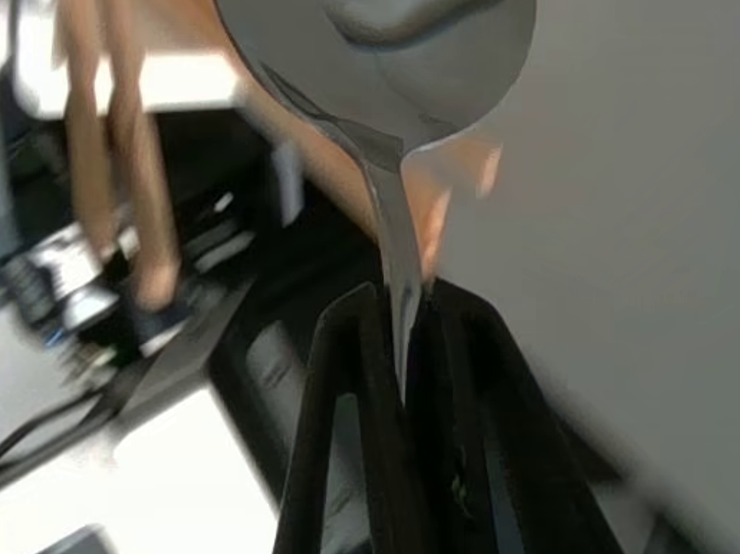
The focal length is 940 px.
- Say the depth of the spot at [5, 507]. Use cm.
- I'd say 44.6 centimetres.
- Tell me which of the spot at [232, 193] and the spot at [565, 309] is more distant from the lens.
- Farther: the spot at [232, 193]
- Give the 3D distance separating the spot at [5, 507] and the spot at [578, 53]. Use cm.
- The distance is about 36.3 centimetres.
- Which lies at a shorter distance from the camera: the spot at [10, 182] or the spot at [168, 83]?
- The spot at [168, 83], by the look of it.
